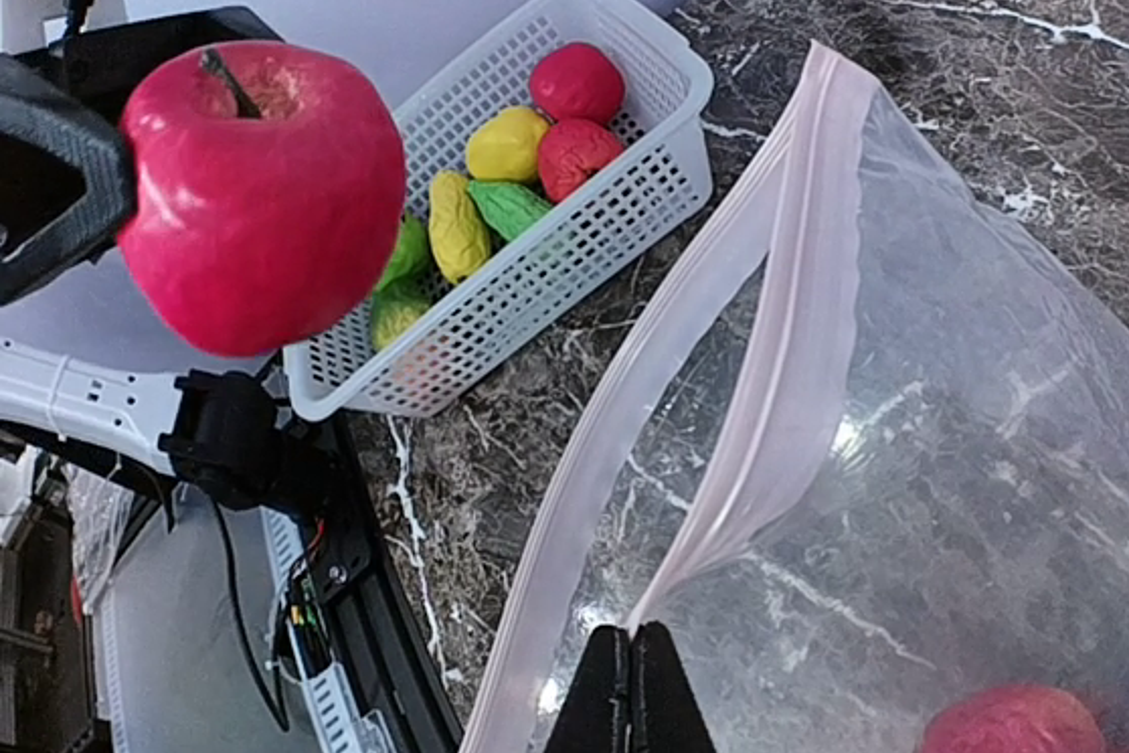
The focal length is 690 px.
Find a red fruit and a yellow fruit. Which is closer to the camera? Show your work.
Red fruit: pixel (257, 237), depth ≈ 12.3 cm
Yellow fruit: pixel (506, 142), depth ≈ 53.0 cm
Comparison: 12.3 < 53.0
Answer: red fruit
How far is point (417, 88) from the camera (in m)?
0.601
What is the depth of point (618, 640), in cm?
8.5
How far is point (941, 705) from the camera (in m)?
0.254
